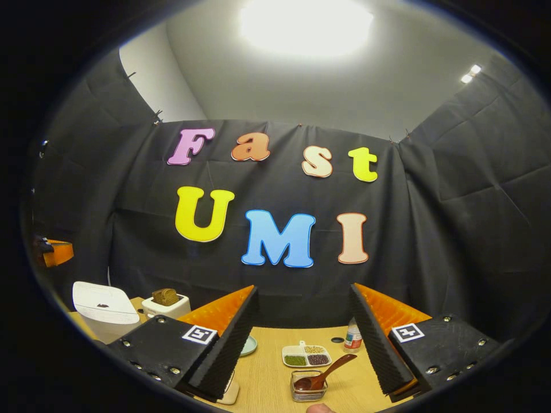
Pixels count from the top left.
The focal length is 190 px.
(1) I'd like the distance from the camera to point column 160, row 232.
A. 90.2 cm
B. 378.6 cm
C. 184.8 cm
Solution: A
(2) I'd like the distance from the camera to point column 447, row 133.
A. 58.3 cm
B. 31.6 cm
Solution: A
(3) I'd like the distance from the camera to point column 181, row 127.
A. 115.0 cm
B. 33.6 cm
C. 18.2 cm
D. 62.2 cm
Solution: A
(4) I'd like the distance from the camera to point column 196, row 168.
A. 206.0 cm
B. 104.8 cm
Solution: B
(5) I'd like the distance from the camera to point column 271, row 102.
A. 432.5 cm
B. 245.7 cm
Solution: B
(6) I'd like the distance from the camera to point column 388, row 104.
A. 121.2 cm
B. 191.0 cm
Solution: B
